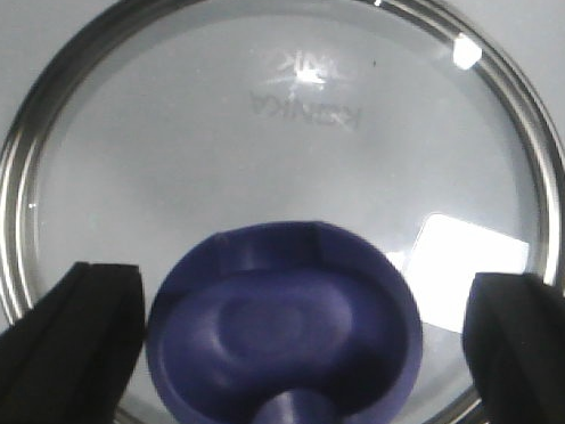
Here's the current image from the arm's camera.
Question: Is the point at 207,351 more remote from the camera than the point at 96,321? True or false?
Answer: True

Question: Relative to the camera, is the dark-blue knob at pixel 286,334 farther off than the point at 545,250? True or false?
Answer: False

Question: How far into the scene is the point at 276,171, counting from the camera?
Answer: About 17.1 cm

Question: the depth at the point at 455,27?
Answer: About 15.4 cm

